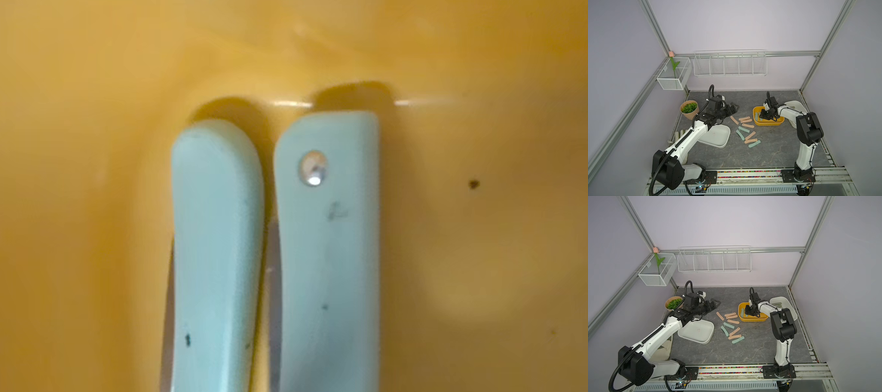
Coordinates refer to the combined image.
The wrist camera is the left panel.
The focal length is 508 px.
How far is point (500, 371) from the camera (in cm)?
9.9
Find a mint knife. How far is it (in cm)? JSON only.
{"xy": [325, 311], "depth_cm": 9.5}
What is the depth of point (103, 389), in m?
0.119
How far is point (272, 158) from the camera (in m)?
0.109
